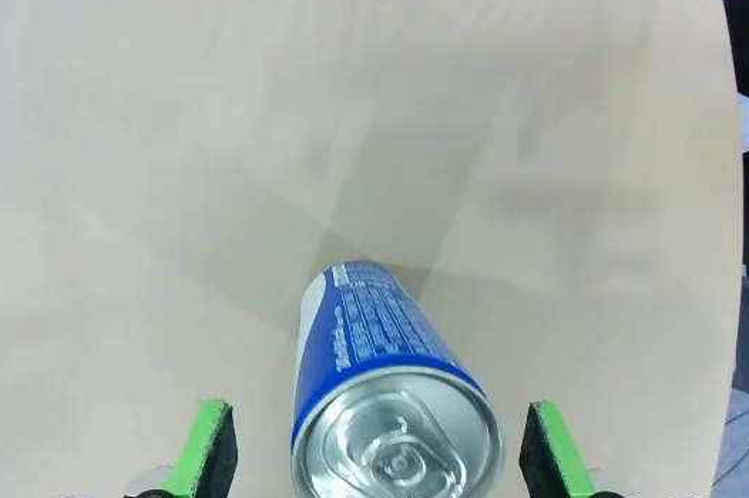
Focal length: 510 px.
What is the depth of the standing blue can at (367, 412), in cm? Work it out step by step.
Real size ≈ 4.8 cm
Edges: (292, 471), (449, 350)
Apparent size = √((449 − 292)² + (471 − 350)²) = 198 px
Distance from the camera = focal length × real size ÷ apparent size = 510 × 4.8 ÷ 198 = 12.4 cm
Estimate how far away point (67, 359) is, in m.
0.226
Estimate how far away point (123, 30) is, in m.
0.195
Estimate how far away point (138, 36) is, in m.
0.198
